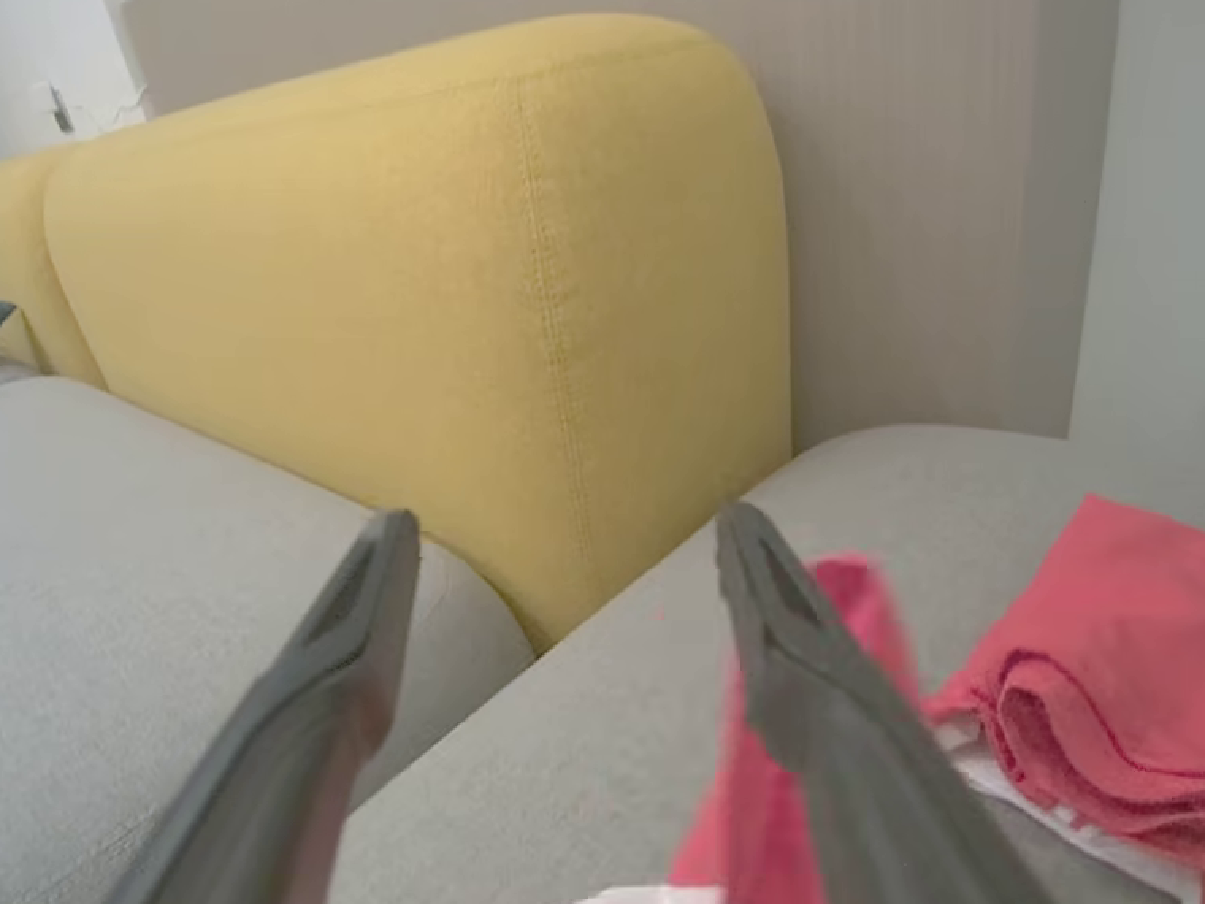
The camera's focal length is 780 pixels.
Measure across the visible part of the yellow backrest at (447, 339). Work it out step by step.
Real span ≈ 45.4 cm
Endpoints: (376, 60), (521, 627)
Apparent span = √((521 − 376)² + (627 − 60)²) = 585 px
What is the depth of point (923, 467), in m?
0.538
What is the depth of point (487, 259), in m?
0.489
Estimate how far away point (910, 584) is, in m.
0.407
